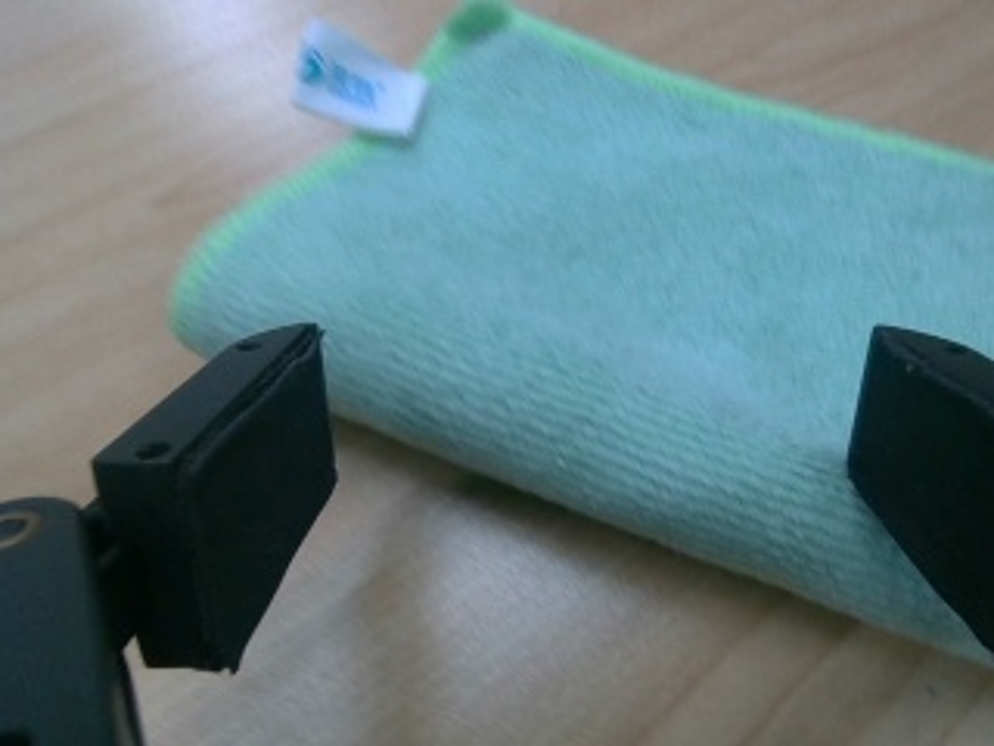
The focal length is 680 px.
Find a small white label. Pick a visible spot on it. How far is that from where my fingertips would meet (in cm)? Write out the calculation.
Where the fingertips would meet: pixel (610, 385), depth ≈ 11.2 cm
Small white label: pixel (361, 88), depth ≈ 16.4 cm
Forward = object depth - fingertip depth = 16.4 - 11.2 = 5.2 cm
Right of the fingertips ≈ -5.6 cm
Down from the fingertips ≈ -7.1 cm
Total distance = sqrt(forward^2 + right^2 + down^2) = sqrt(5.2^2 + (-5.6)^2 + (-7.1)^2) = 10.4 cm
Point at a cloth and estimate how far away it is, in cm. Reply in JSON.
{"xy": [700, 327], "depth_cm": 13.1}
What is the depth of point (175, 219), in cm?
16.2
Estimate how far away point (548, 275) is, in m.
0.14
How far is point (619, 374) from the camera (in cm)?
11.1
